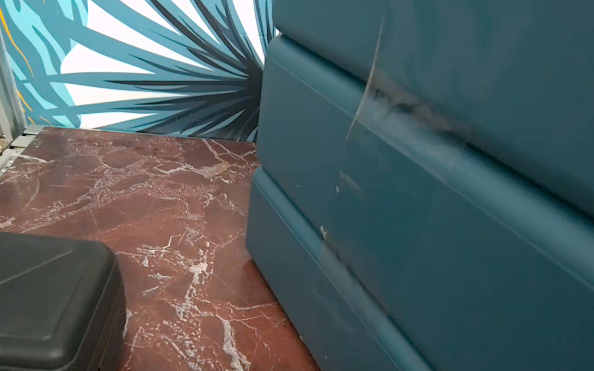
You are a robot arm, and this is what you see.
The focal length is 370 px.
What depth would a depth sensor at the camera report for the spot at pixel (518,103) in centimetres? Answer in a sentence.
Answer:
I'd estimate 10.7 cm.
What depth would a depth sensor at the camera report for the spot at pixel (386,112) in centimetres? Answer in a sentence.
Answer:
I'd estimate 14.4 cm.
What depth would a depth sensor at the camera report for the spot at pixel (442,122) in centimetres? Answer in a sentence.
Answer:
I'd estimate 12.7 cm.
What depth would a depth sensor at the camera report for the spot at pixel (223,172) in centimetres? Answer in a sentence.
Answer:
I'd estimate 37.4 cm.
What depth would a depth sensor at the camera report for the spot at pixel (269,329) in centimetres? Answer in a sentence.
Answer:
I'd estimate 23.4 cm.
What depth would a depth sensor at the camera report for the spot at pixel (27,266) in centimetres? Answer in a sentence.
Answer:
I'd estimate 15.7 cm.
